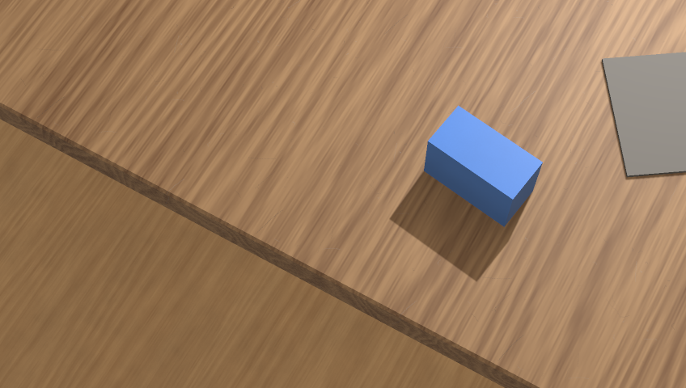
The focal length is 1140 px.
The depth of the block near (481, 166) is 28 inches.
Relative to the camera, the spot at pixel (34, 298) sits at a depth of 54 inches.
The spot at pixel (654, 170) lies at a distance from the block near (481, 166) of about 5 inches.
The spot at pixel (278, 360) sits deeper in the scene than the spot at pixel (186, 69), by 22 inches.
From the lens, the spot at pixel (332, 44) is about 31 inches away.
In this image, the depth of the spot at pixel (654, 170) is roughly 30 inches.
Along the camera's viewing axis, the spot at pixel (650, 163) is 30 inches out.
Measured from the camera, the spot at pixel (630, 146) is 30 inches away.
